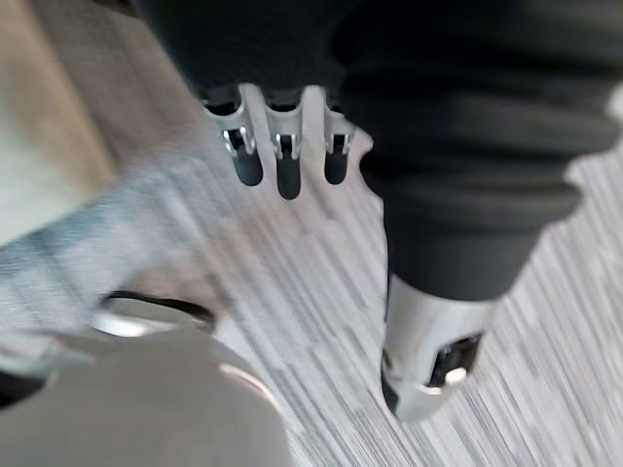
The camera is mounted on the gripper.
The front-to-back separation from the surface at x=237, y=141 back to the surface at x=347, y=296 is 18.8 inches.
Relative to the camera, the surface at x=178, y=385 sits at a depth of 6.7 inches.
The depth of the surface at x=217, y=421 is 6.4 inches.
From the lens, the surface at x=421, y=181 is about 2.4 inches away.
